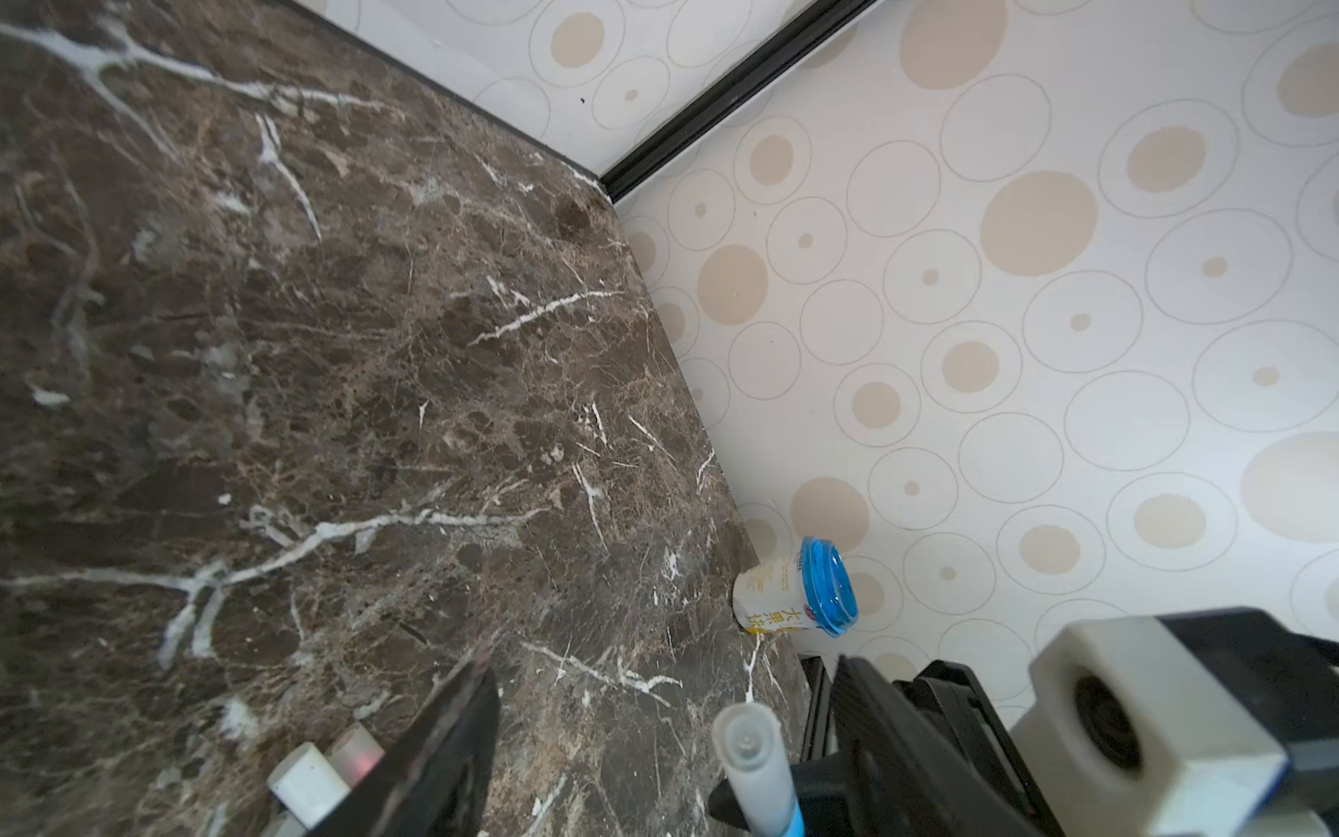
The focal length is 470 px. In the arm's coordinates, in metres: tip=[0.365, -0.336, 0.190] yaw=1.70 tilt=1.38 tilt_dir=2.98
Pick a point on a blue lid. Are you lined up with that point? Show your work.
Blue lid: pixel (830, 594)
Where the gripper would land if lowered straight down: (272, 774)
Error right in the image ~ 0.379 m
Error up in the image ~ 0.173 m
Image right, in the arm's axes = (cos(yaw), sin(yaw)) = (cos(1.70), sin(1.70)) = (-0.129, 0.992)
Image up, in the arm's axes = (-sin(yaw), cos(yaw)) = (-0.992, -0.129)
Move = error right * image right + error up * image up = 0.379 * (-0.129, 0.992) + 0.173 * (-0.992, -0.129) = (-0.221, 0.354) m
Goal = tip + move = (0.365, -0.336) + (-0.221, 0.354) = (0.144, 0.018) m
Length of the move = sqrt((-0.221)**2 + 0.354**2) = 0.417 m
Lined up (within 0.02 m)? 0.417 >= 0.02, so no
